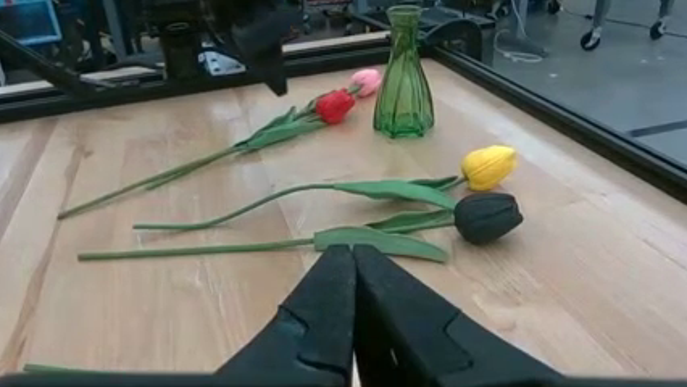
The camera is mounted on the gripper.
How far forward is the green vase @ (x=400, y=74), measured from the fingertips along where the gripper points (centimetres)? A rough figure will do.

43

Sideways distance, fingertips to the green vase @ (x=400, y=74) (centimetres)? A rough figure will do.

8 to the right

